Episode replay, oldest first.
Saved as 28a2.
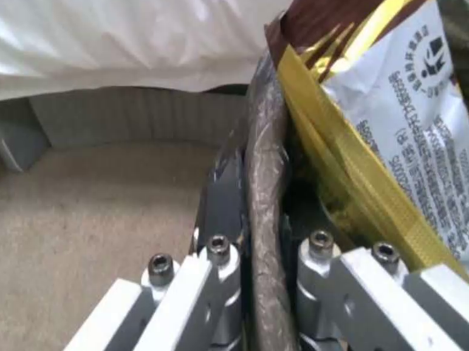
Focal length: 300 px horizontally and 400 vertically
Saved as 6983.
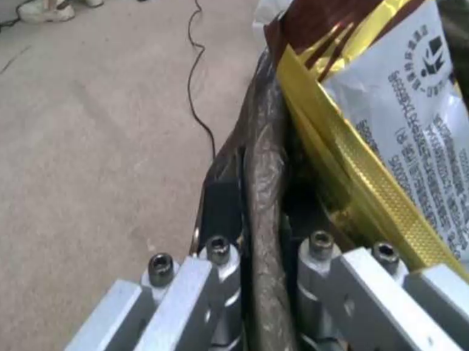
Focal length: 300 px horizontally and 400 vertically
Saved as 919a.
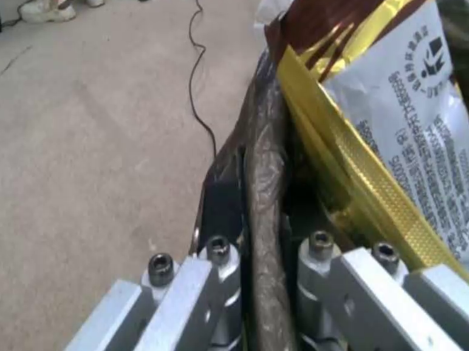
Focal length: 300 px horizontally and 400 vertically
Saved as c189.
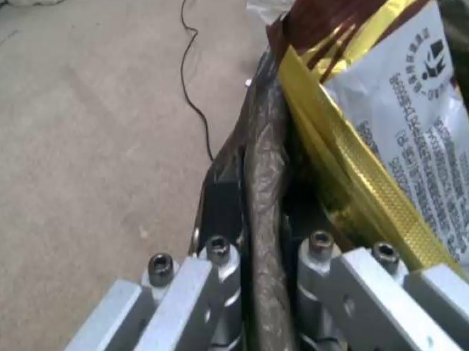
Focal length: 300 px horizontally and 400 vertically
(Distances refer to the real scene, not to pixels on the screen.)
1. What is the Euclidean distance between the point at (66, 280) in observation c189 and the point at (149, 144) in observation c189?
Around 32.3 centimetres.
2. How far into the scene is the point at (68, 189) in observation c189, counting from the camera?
About 69.6 centimetres from the camera.
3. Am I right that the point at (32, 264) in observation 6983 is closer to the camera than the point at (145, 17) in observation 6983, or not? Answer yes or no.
yes
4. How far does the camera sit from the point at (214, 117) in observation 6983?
I'd estimate 91.7 centimetres.
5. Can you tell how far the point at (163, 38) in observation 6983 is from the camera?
It's 127.5 centimetres away.
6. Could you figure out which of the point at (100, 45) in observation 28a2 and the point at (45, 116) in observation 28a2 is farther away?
Probably the point at (45, 116) in observation 28a2.
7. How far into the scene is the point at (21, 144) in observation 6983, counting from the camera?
Maybe 84.0 centimetres.
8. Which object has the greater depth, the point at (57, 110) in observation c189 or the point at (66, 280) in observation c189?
The point at (57, 110) in observation c189 is farther.
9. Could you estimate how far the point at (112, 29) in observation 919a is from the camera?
The point at (112, 29) in observation 919a sits about 133.6 centimetres away.
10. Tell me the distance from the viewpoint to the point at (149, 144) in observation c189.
About 79.0 centimetres.
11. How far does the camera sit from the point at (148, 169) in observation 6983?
That's 77.9 centimetres.
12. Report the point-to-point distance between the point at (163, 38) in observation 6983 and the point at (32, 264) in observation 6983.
About 89.4 centimetres, straight-line.
